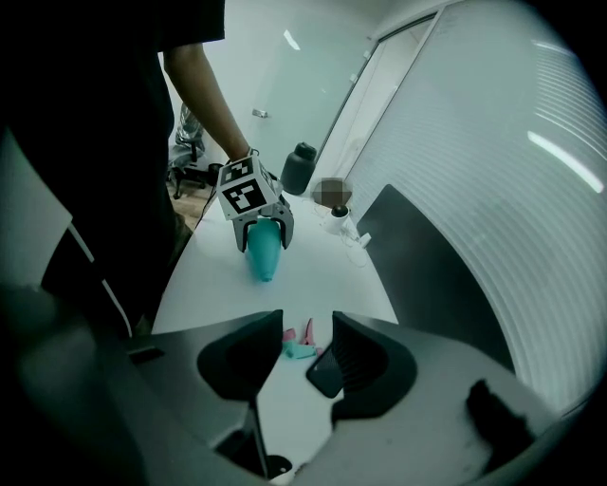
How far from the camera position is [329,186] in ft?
2.190

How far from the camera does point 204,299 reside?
0.229 m

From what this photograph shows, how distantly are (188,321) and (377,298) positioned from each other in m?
0.482

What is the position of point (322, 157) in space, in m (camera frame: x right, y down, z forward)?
(0.242, -1.165, 1.787)

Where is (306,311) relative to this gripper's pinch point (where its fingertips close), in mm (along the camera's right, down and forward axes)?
(10, 102, 192)

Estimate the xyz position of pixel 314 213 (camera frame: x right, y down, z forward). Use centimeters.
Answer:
(4.0, -12.6, 61.5)

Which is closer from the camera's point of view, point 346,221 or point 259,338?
point 259,338

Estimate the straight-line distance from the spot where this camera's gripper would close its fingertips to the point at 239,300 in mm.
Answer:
207

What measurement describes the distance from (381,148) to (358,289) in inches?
26.45

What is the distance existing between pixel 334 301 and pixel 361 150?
0.854 meters

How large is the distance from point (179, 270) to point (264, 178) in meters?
0.256

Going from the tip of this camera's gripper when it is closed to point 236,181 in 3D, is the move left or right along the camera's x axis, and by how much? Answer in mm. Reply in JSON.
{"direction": "left", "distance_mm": 85}

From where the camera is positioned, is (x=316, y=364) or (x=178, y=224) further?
(x=178, y=224)

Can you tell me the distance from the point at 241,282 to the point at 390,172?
0.680 m

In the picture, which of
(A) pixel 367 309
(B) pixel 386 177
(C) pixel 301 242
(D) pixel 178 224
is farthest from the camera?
(B) pixel 386 177

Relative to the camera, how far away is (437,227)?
333mm

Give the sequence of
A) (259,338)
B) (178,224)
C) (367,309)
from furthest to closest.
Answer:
(367,309) → (178,224) → (259,338)

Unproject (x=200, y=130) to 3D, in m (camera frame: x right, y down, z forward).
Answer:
(-1.123, -1.198, 1.097)

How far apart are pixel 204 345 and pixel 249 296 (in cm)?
25.1

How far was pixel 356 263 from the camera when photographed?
47.9 cm

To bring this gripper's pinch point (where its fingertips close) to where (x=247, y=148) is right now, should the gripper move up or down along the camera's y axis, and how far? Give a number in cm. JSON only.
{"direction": "up", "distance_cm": 21.7}

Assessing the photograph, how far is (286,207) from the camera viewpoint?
0.286 m

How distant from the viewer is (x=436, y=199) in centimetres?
34.0

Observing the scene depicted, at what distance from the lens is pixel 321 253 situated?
44.9 cm

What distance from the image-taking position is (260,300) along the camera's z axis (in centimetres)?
27.7

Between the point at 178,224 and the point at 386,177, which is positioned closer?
the point at 178,224

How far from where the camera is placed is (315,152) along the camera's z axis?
22.13 inches
